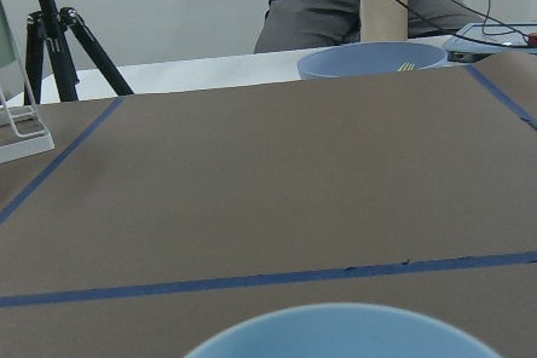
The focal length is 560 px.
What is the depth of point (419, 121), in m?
0.492
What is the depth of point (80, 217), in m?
0.384
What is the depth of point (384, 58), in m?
0.818
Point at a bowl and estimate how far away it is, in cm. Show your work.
Position in the image: (388, 56)
Opposite edges: (297, 64), (445, 51)
Size in pixels = sqrt((445 - 297)^2 + (64 - 51)^2) = 149 px
Physical size: about 19.9 cm
Distance = focal length * physical size / size in pixels = 560 * 19.9 / 149 = 74.8 cm
